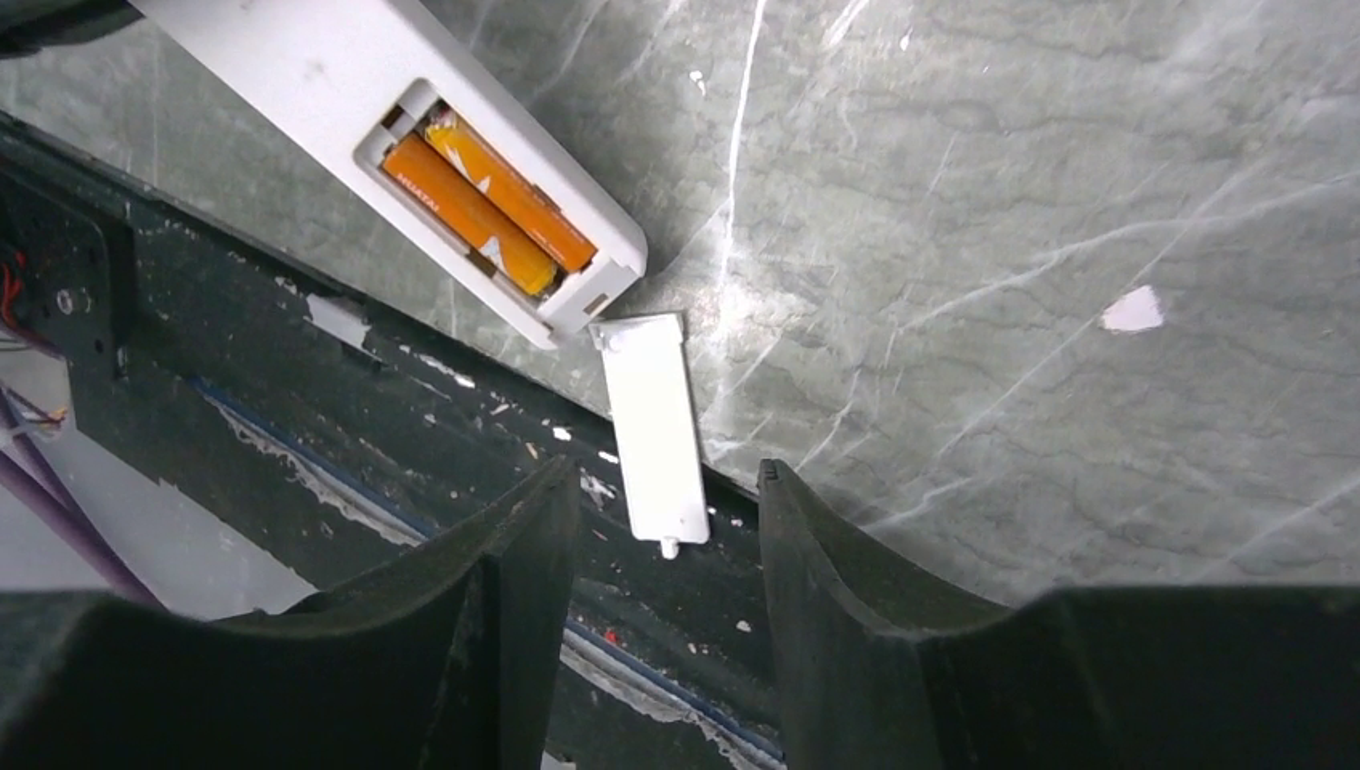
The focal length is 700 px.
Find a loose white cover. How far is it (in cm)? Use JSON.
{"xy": [655, 424], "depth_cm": 18.6}
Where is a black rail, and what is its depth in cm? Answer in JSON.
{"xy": [241, 369], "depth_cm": 26.6}
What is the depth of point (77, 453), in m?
0.34
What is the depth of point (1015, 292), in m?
0.14
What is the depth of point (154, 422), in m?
0.29
